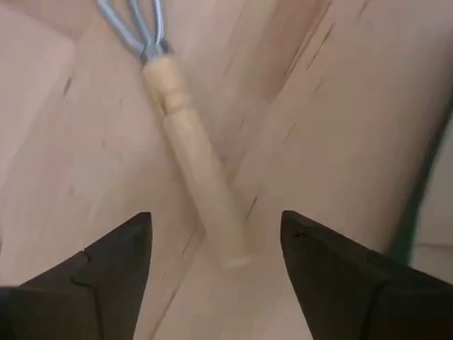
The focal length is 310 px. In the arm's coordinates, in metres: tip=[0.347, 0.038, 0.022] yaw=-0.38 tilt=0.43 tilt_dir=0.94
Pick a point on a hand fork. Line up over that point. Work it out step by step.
Hand fork: pixel (192, 161)
Spot straight below the gripper: (211, 218)
Offset right in the picture ≈ -0.007 m
Offset up in the picture ≈ 0.024 m
Picture right, in the arm's axes = (cos(yaw), sin(yaw)) = (cos(-0.38), sin(-0.38)) = (0.929, -0.371)
Picture up, in the arm's axes = (-sin(yaw), cos(yaw)) = (0.371, 0.929)
Move = offset right × picture right + offset up × picture up = -0.007 × (0.929, -0.371) + 0.024 × (0.371, 0.929) = (0.002, 0.025) m
Goal = tip + move = (0.347, 0.038) + (0.002, 0.025) = (0.349, 0.063) m
Distance to move = √(0.002² + 0.025²) = 0.025 m
Lined up to begin with (within 0.02 m)? 0.025 ≥ 0.02, so no
